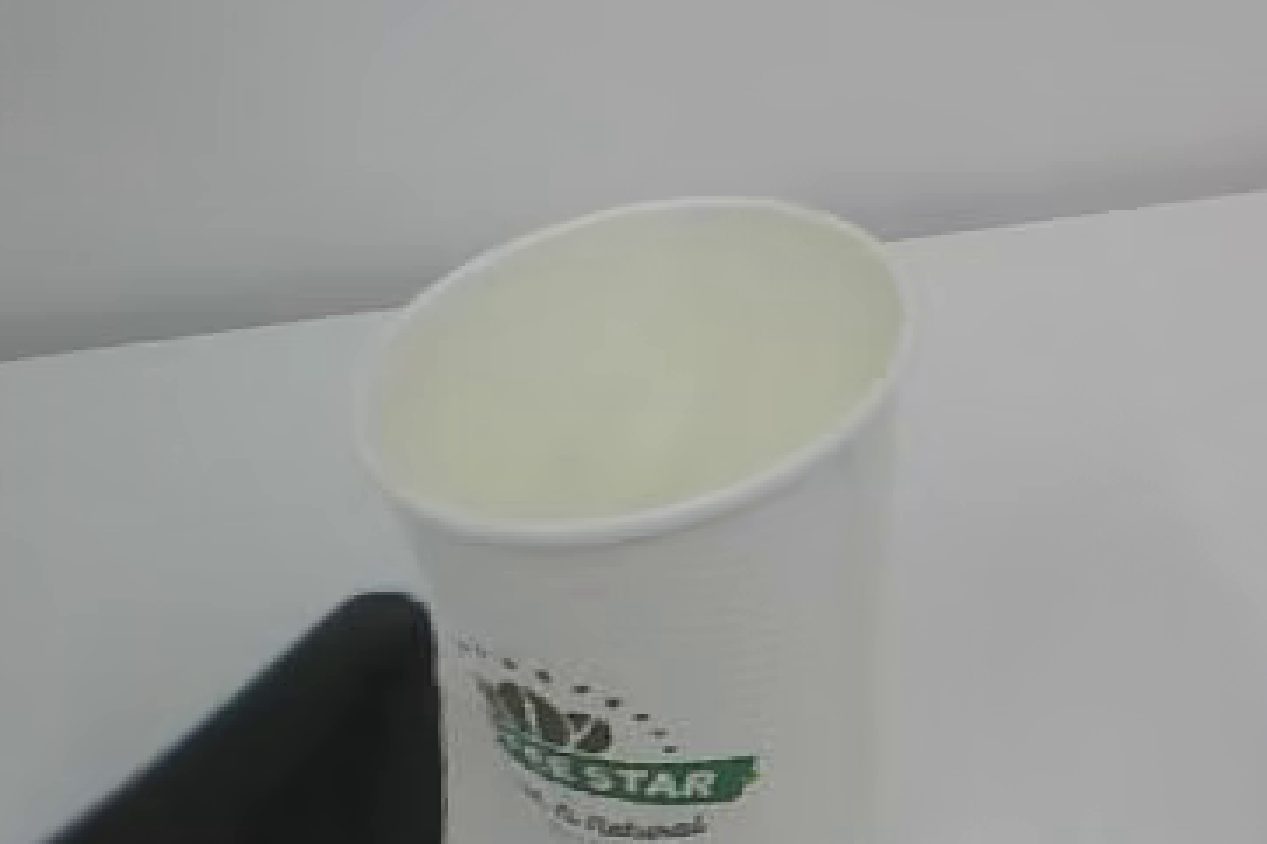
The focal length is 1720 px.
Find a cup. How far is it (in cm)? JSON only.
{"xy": [649, 572], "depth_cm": 23.3}
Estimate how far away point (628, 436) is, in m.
0.312
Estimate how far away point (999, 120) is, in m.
0.516
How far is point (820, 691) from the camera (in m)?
0.264
